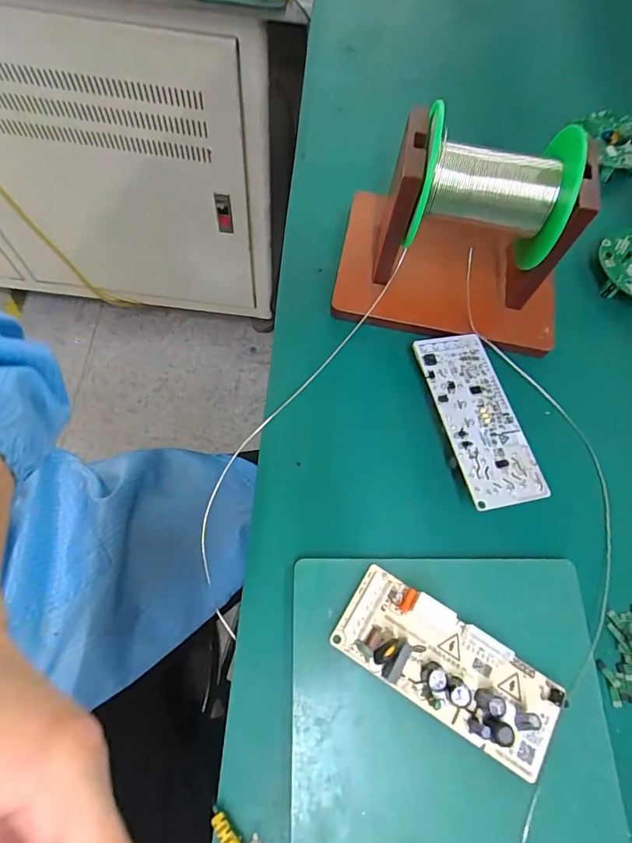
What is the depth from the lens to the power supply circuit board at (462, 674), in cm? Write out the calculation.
Edges: (349, 600), (550, 739)
True size across the line of sight ≈ 11.2 cm
Apparent size = √((550 − 349)² + (739 − 600)²) = 244 px
Focal length ≈ 460 px
Distance = focal length × true size ÷ apparent size = 460 × 11.2 ÷ 244 = 21.1 cm
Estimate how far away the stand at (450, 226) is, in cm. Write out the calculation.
Edges: (354, 195), (576, 239)
True size across the line of sight ≈ 12.9 cm
Apparent size = √((576 − 354)² + (239 − 195)²) = 226 px
Distance = focal length × true size ÷ apparent size = 460 × 12.9 ÷ 226 = 26.3 cm
